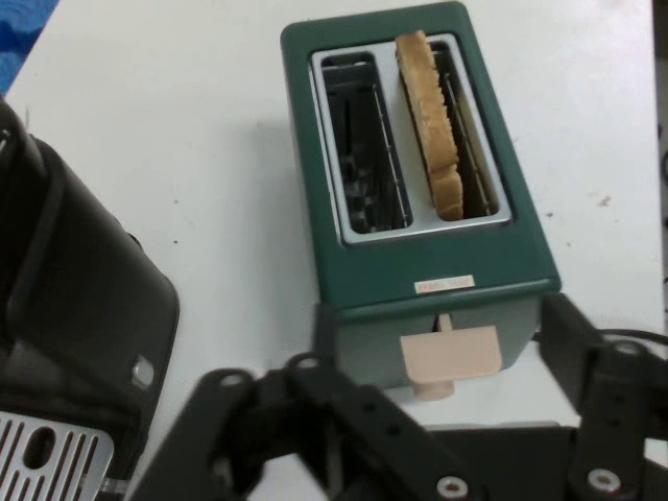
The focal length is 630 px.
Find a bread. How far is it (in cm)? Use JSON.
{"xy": [428, 116], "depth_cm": 31.8}
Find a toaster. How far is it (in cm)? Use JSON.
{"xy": [438, 266], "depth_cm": 32.5}
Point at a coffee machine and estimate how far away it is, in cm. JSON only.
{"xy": [73, 314], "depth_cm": 33.8}
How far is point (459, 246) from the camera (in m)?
0.331
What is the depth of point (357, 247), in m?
0.335
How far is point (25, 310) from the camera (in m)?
0.300
